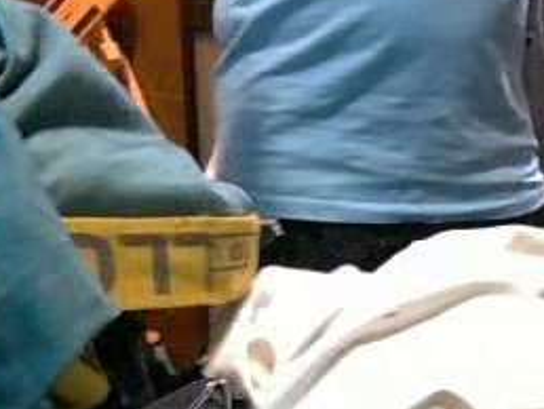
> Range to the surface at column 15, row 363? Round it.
About 25 cm.
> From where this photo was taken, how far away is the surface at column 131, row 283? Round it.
About 28 cm.
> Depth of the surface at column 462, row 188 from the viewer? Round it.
About 88 cm.
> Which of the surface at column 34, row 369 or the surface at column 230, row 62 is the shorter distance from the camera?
The surface at column 34, row 369.
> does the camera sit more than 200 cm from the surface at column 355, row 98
No.
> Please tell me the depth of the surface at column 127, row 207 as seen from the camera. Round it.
About 28 cm.
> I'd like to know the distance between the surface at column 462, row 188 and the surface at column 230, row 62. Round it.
About 28 cm.
